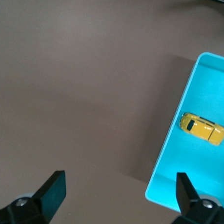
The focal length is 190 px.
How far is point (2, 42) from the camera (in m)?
0.50
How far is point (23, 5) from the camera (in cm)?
47.4
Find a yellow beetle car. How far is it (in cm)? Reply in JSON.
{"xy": [203, 129], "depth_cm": 42.4}
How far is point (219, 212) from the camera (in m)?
0.10
